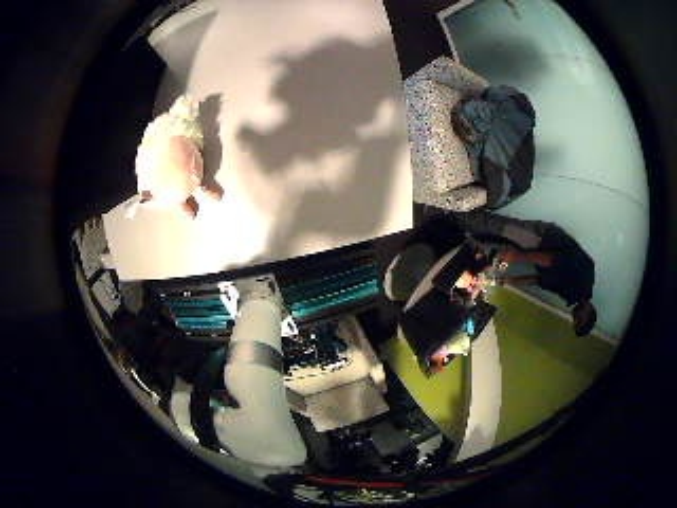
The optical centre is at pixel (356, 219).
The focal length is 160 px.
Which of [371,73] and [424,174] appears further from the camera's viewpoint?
[424,174]

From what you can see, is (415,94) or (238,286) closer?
(238,286)

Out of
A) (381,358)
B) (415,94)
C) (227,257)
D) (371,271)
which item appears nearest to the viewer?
(227,257)

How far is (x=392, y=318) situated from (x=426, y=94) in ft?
6.370

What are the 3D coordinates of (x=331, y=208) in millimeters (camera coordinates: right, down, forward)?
(-49, -14, 274)

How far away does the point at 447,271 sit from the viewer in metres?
0.836

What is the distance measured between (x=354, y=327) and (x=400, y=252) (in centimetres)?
72.3

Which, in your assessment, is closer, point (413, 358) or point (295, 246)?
point (295, 246)

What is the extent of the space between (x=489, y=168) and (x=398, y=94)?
850mm

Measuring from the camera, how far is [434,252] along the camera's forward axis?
152.4cm

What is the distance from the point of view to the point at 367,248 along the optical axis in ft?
1.185

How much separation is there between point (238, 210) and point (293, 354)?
605 mm

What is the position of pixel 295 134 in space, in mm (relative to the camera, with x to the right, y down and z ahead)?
(-101, -130, 225)

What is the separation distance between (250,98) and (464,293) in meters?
1.163

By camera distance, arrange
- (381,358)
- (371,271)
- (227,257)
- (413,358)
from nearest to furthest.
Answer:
(227,257) → (371,271) → (413,358) → (381,358)

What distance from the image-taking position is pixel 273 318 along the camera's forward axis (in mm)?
255

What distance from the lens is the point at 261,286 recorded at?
27.8 cm

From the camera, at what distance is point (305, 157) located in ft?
0.786

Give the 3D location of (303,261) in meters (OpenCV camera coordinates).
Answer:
(-0.115, 0.092, 0.312)

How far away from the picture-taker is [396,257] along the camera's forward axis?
4.404ft

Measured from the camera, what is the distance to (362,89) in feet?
0.810

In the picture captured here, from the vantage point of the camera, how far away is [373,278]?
390 millimetres

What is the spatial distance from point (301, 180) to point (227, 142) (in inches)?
5.39
